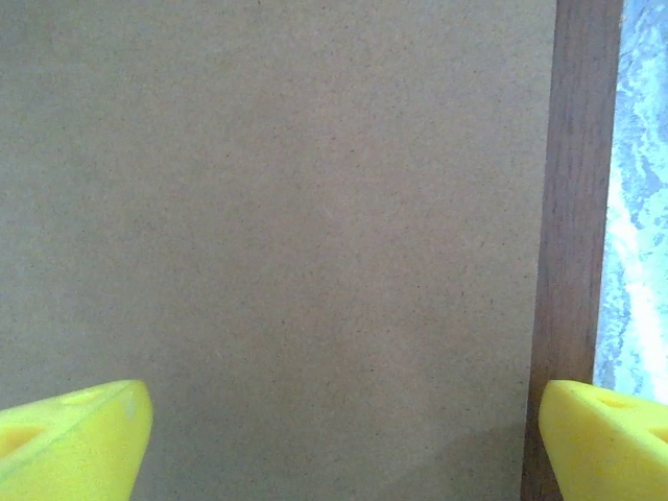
The depth of the board seen at 282,209 is 0.112 metres.
In terms of distance to the camera, between pixel 619,209 and pixel 74,447 the larger belongs to pixel 619,209.
From the lens, pixel 73,176 is about 0.131 metres away.
